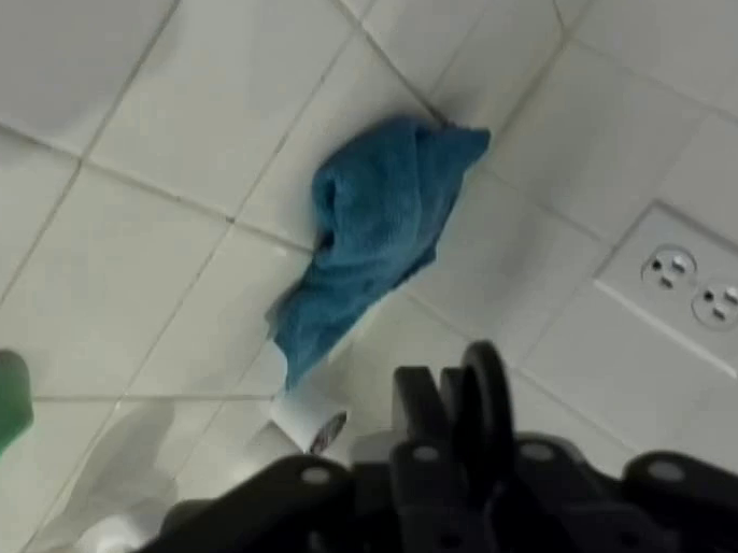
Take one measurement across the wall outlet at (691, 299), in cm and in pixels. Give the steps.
Real size ≈ 7.7 cm
Edges: (668, 334), (728, 244)
Apparent size = sqrt((728 - 668)^2 + (334 - 244)^2) = 108 px
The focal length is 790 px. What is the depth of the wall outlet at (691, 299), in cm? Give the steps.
Depth = focal length * real size / apparent size = 790 * 7.7 / 108 = 56.3 cm
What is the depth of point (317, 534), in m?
0.114
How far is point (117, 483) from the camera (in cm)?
47.0
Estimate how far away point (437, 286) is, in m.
0.672
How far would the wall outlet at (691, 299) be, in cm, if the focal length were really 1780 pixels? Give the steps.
Depth = focal length * real size / apparent size = 1780 * 7.7 / 108 = 126.9 cm
